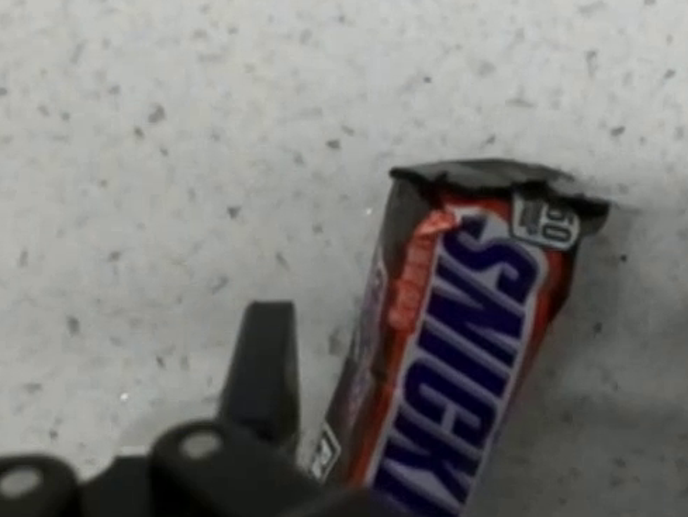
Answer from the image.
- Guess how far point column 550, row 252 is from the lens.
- approx. 166 mm
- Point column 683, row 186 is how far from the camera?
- approx. 186 mm
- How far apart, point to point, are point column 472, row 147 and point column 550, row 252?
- approx. 28 mm
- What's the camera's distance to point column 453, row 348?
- approx. 166 mm
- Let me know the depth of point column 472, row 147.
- approx. 183 mm
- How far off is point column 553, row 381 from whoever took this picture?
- approx. 195 mm
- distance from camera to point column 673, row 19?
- approx. 177 mm
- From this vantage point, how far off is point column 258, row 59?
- approx. 177 mm
